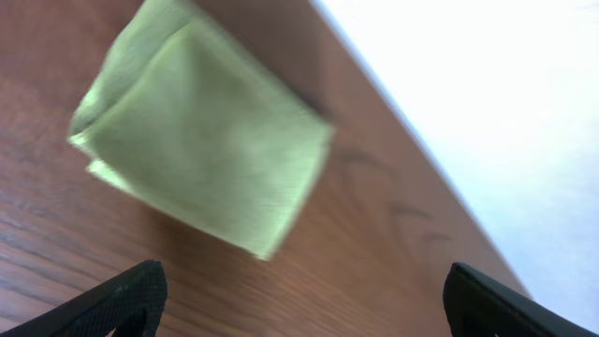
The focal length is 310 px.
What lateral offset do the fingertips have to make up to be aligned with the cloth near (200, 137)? 7.0 cm to the left
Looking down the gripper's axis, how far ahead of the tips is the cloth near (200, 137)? 12.7 cm
